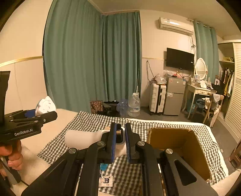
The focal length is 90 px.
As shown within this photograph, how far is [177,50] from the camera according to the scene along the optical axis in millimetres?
1483

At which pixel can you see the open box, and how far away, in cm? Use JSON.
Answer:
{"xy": [170, 128], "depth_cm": 34.0}

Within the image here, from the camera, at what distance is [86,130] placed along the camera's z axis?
21.48 inches

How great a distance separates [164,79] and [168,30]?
1.19 m

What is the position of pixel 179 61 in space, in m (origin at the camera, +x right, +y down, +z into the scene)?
(1.275, -0.855, 1.567)

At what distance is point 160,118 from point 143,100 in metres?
0.65

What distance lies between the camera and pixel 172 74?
168.5 cm

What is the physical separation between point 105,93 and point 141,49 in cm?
133.6

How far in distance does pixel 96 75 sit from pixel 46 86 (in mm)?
1288

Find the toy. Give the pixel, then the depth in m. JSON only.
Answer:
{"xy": [45, 105], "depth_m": 0.142}

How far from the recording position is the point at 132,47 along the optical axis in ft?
5.96

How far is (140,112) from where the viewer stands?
190.5 centimetres

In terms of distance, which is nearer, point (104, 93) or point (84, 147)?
point (84, 147)

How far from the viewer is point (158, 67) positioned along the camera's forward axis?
5.937 feet

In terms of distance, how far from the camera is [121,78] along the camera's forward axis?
213.2 centimetres

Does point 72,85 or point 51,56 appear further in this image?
point 72,85

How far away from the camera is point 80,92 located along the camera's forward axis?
134.8 centimetres

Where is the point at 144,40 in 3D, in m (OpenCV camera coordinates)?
(0.538, -1.326, 1.674)

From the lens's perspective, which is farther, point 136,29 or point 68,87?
point 136,29
